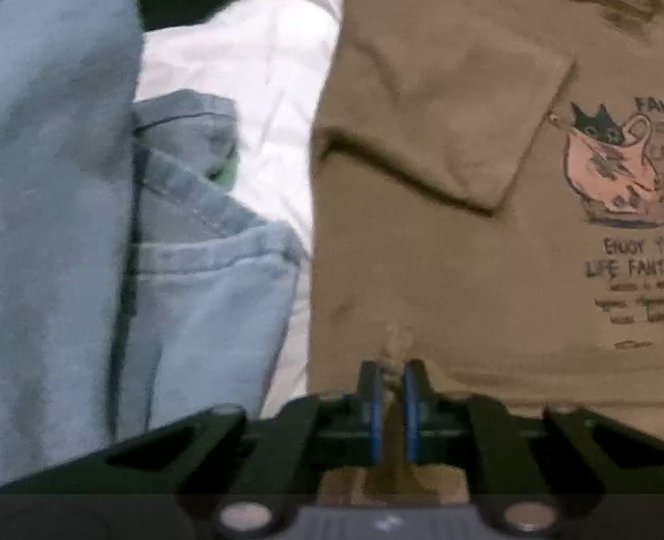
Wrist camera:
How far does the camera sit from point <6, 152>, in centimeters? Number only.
12.7

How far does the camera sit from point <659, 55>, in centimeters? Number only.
33.6

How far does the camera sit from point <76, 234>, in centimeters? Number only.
15.1

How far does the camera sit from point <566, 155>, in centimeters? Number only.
26.8

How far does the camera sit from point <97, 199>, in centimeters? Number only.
16.3

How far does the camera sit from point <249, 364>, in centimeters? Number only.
17.1

